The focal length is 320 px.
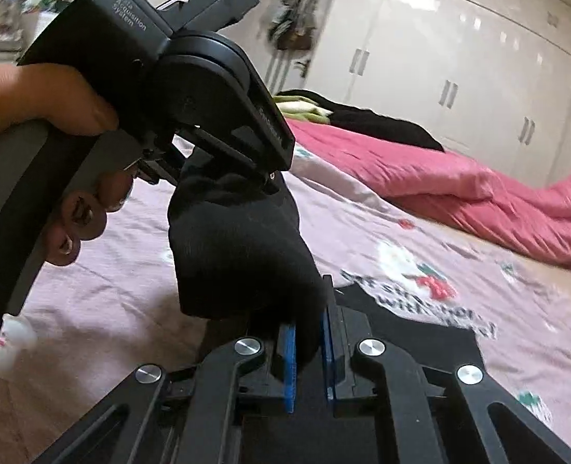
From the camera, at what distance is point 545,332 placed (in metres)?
0.371

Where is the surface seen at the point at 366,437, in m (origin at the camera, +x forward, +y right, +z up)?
(0.181, 0.052, -0.143)

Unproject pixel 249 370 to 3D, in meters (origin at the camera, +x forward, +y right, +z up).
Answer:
(0.077, -0.010, -0.036)

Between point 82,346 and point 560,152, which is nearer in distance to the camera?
point 82,346

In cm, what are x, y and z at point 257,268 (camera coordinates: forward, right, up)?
(9.6, -0.9, -1.1)

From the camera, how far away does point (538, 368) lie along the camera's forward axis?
0.926 ft

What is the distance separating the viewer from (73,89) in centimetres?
7.7

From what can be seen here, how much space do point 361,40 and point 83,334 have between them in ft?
9.113

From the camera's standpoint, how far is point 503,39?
186.1cm

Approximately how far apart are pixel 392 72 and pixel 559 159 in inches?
68.34

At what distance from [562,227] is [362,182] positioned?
88.2 centimetres

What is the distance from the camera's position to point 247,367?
7.6 centimetres

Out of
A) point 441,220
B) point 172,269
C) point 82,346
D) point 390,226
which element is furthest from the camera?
point 441,220

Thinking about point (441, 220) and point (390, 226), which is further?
point (441, 220)

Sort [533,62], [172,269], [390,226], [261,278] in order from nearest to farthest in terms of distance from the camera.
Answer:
[261,278] < [172,269] < [390,226] < [533,62]

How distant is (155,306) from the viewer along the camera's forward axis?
260 millimetres

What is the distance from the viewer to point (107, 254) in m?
0.290

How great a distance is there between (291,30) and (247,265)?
3.366m

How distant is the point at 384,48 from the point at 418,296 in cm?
251.6

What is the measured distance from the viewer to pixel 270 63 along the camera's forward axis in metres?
3.045

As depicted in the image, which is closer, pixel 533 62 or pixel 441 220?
pixel 441 220

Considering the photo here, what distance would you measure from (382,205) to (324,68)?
213.8cm

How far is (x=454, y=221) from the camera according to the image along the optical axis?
880mm
